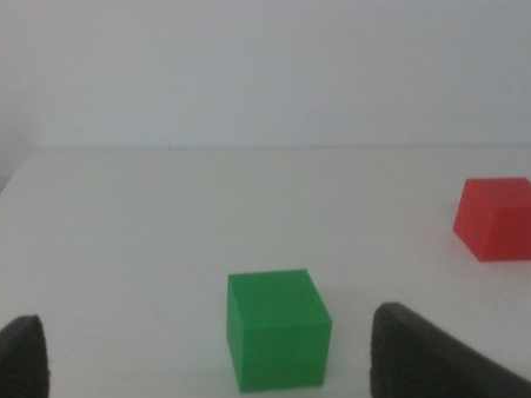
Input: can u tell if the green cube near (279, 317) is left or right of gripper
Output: Right.
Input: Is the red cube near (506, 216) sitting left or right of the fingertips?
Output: Right.
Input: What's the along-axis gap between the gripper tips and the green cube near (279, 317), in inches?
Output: 6.0 in.
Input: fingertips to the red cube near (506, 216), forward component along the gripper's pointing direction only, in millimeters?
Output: 273 mm.
